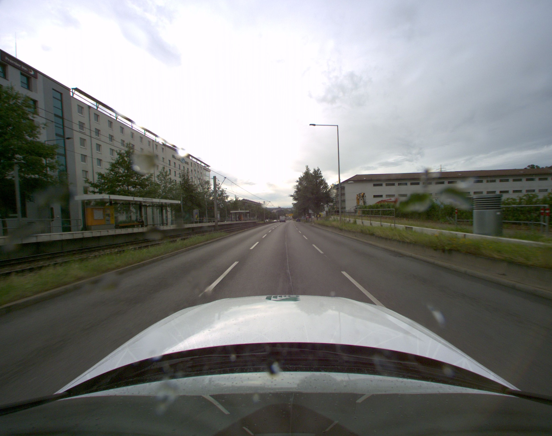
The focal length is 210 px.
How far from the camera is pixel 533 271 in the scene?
4426 millimetres

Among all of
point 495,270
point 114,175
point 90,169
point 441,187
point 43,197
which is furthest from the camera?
point 441,187

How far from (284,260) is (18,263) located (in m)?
12.5

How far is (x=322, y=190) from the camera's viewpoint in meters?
41.7

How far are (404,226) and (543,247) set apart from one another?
7352 mm

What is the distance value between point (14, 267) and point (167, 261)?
645cm

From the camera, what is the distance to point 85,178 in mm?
35543

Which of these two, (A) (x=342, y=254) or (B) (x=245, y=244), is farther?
(B) (x=245, y=244)

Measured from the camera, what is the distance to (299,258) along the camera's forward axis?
25.9 ft

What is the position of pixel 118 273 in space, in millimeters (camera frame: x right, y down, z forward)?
(-4493, 1568, 5763)

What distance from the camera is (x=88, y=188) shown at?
117ft

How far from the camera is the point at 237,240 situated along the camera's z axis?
49.9 ft

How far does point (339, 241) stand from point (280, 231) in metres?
12.1

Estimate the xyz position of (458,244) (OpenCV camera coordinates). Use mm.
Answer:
(5556, 839, 6438)

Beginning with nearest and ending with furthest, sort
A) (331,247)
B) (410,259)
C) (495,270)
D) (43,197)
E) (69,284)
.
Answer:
(69,284), (495,270), (410,259), (331,247), (43,197)

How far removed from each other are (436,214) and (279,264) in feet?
53.8

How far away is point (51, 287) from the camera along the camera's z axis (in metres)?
4.43

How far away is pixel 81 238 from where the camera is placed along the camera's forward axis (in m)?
13.4

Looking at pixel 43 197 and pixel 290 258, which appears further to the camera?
pixel 43 197

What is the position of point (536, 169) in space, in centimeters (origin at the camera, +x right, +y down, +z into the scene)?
(7919, -1422, 6372)

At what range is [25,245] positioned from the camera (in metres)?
11.1

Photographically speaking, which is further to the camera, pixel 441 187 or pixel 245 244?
pixel 441 187

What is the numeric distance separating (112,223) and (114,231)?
302cm
